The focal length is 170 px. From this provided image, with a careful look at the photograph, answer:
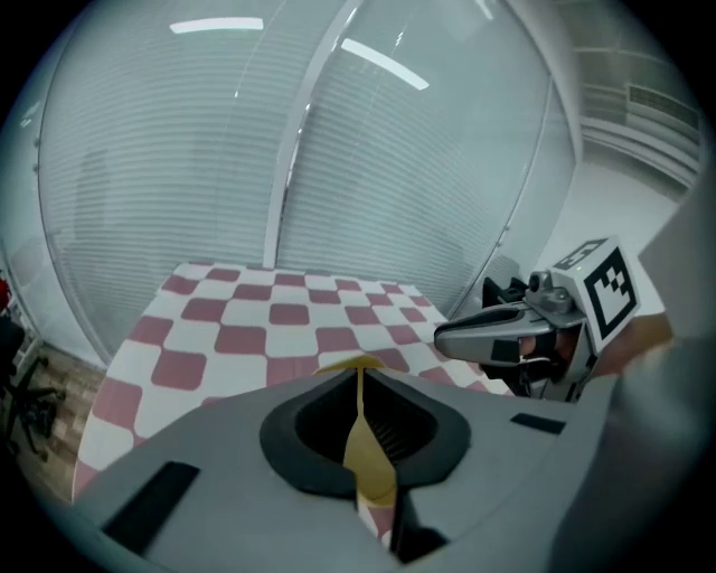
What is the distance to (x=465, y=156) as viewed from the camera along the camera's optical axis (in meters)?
0.480

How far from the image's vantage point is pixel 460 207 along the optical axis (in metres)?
0.607

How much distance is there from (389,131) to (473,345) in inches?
22.01

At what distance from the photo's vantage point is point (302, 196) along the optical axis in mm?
422

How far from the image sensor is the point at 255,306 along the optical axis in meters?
0.325

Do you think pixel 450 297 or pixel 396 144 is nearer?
pixel 396 144

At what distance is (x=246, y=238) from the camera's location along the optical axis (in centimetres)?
42.1

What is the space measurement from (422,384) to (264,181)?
505 millimetres

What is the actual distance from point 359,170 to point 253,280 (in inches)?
16.55

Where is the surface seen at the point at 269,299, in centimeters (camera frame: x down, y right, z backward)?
(3.3, -20.3, -35.7)

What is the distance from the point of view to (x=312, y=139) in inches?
13.63

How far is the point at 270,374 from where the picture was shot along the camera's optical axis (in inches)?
8.66

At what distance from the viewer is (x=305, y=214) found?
17.82 inches

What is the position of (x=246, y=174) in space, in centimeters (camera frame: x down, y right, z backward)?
(-28.0, -28.0, -33.3)

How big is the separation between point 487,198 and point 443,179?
1.003ft

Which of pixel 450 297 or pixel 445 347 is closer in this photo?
pixel 445 347

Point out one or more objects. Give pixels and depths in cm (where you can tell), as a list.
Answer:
- thin yellow wall (367, 448)
- red-and-white checkered cloth (257, 325): 28.7 cm

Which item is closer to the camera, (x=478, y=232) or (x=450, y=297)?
(x=478, y=232)
